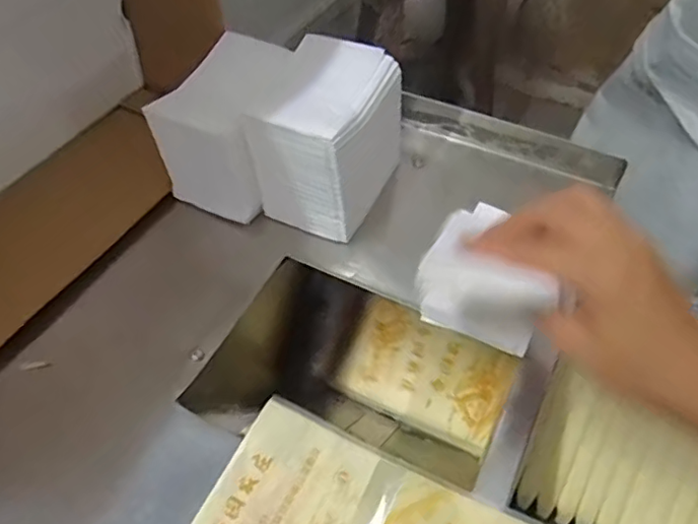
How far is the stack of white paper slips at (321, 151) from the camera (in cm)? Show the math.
Opposite edges: (325, 35), (325, 238)
Actual size: about 14.5 cm
Size in the image = 238 - 35 = 203 px
Focal length: about 600 px
Distance = focal length * actual size / size in the image = 600 * 14.5 / 203 = 42.9 cm
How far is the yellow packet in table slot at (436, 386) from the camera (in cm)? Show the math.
Opposite edges: (351, 340), (502, 410)
Actual size: about 13.9 cm
Size in the image = sqrt((502 - 351)^2 + (410 - 340)^2) = 166 px
Distance = focal length * actual size / size in the image = 600 * 13.9 / 166 = 50.2 cm
